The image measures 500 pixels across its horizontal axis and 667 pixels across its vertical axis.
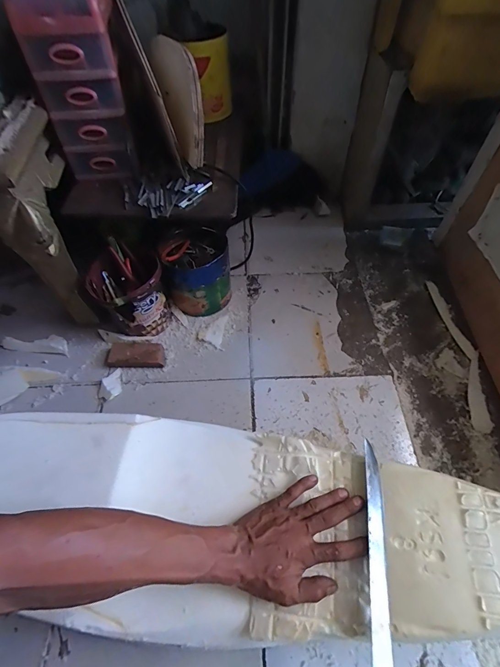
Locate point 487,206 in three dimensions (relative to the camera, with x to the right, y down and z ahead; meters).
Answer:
(0.508, -0.271, 0.717)

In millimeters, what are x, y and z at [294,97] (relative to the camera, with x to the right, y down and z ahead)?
(114, -602, 857)

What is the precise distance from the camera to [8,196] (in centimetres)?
47.0

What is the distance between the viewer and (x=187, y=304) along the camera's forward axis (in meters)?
0.74

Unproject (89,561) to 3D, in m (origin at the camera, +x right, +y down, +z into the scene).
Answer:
(-0.138, 0.196, 0.288)

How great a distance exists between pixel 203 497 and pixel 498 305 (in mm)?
697

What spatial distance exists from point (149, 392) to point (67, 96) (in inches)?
20.38

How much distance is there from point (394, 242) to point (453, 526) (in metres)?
0.73

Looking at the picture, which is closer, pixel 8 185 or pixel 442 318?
pixel 8 185

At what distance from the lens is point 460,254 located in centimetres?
81.1

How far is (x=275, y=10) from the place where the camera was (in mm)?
740

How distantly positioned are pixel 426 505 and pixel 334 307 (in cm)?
47.5

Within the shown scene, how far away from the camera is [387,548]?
0.41 meters

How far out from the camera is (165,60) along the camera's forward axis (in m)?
0.67

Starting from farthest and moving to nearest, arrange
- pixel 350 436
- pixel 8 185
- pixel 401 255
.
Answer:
pixel 401 255 → pixel 350 436 → pixel 8 185

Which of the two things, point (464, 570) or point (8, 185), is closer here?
point (464, 570)

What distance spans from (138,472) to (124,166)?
56.9 centimetres

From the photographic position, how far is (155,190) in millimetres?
631

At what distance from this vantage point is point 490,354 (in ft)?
2.33

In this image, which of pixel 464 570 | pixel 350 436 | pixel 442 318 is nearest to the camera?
pixel 464 570

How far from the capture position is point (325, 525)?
0.42m

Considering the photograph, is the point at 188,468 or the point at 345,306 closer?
the point at 188,468

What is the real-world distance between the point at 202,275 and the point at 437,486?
524mm
